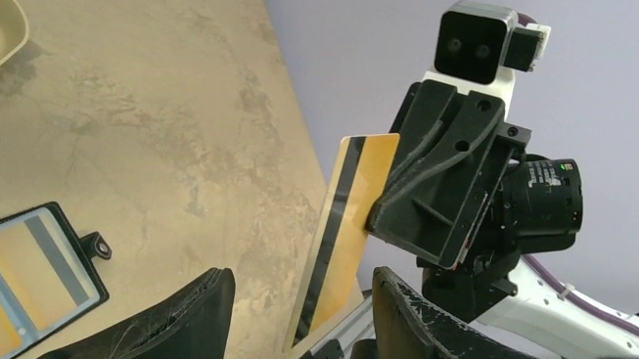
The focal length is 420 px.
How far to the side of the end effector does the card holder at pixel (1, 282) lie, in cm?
left 24.1 cm
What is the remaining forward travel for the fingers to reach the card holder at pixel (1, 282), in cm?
9.2 cm
